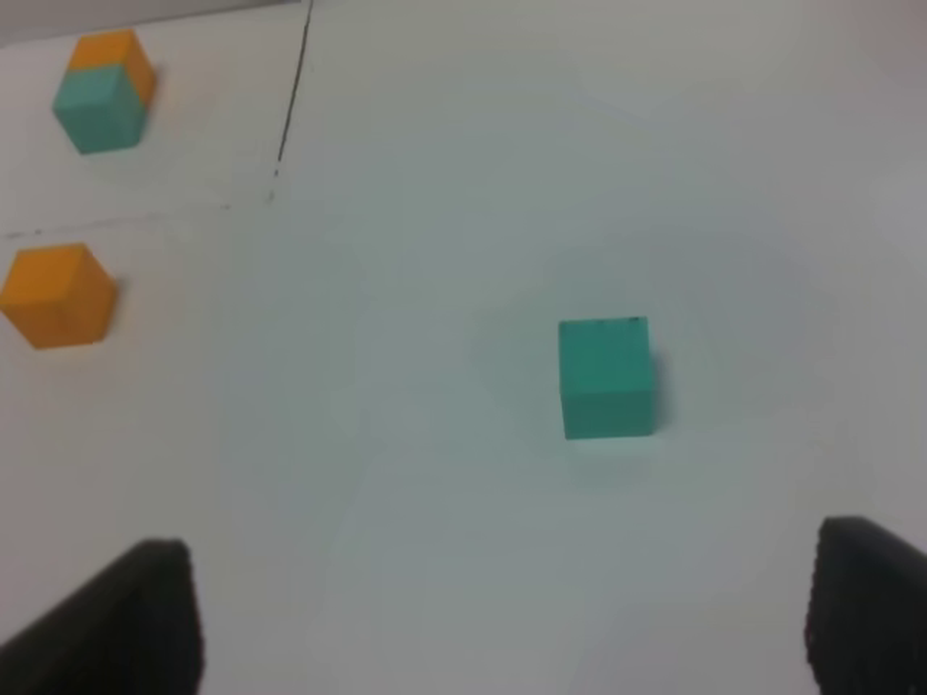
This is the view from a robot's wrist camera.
* **the template at (189, 174) to the orange cube at (57, 294) dist (mm):** 139
* **the orange cube at (57, 294) observed depth (mm):** 459
* **grip width for the teal cube at (604, 377) (mm):** 41
* **lens-to-template at (189, 174) distance (mm):** 566
